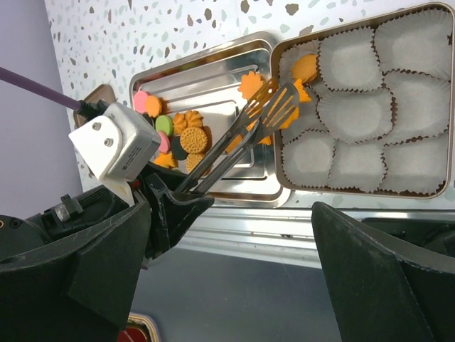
The gap from the gripper tips to the silver tray at (201, 82) is around 38.3 centimetres.
The distance from the fingertips to the orange cookie at (193, 138) is 35.4 centimetres.
